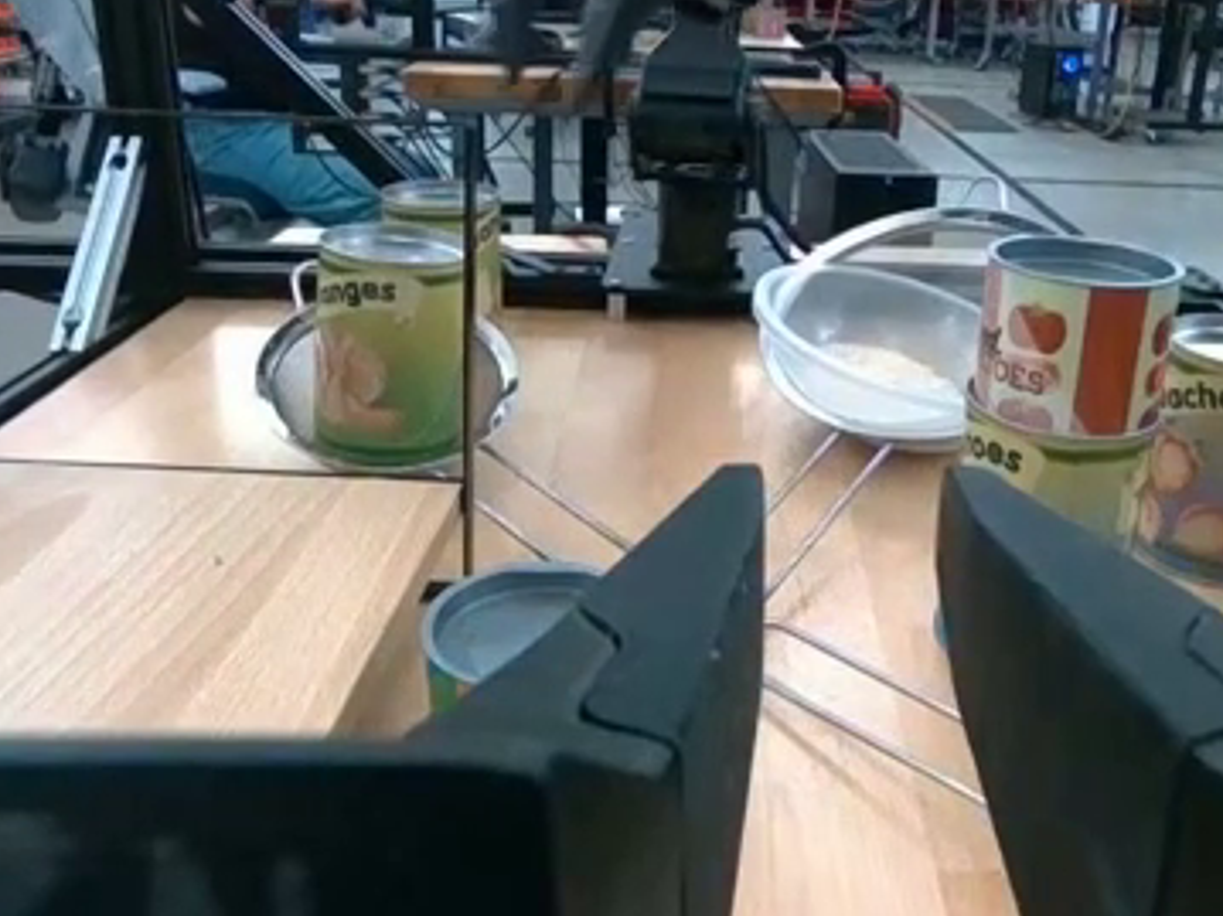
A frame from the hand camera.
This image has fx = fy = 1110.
After rotating this photo by 360 degrees, is the steel-topped can seen at column 1078, row 291 to the left or right of the yellow-green labelled can seen at column 390, row 270?
A) left B) right
Answer: B
Reading the image from left to right, which do you come to first, the steel-topped can seen at column 1078, row 291 or the yellow-green labelled can seen at column 390, row 270?
A) the yellow-green labelled can B) the steel-topped can
Answer: A
